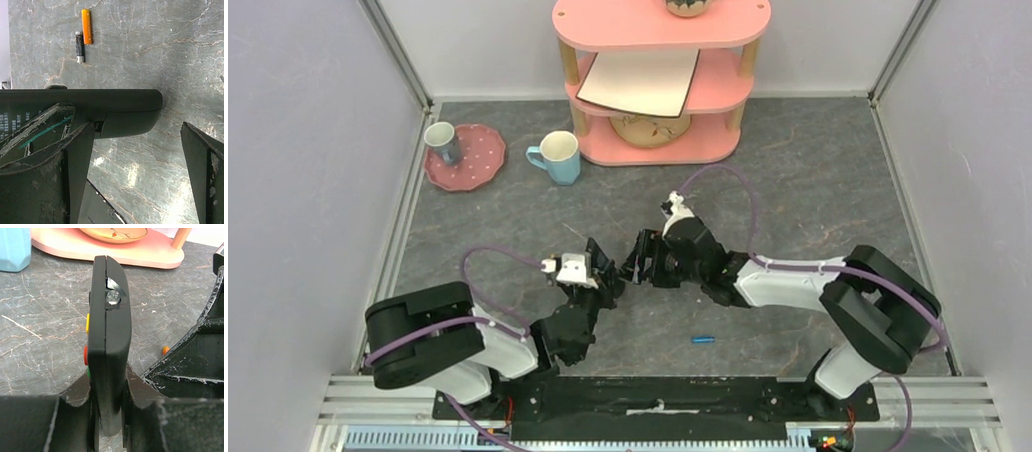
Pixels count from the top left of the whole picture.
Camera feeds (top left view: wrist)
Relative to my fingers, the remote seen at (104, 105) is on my left.
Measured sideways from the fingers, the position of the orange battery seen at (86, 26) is 6.3cm to the left.
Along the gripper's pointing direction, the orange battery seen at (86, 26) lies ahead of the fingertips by 15.5cm.
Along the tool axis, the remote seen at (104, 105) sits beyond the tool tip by 1.2cm.
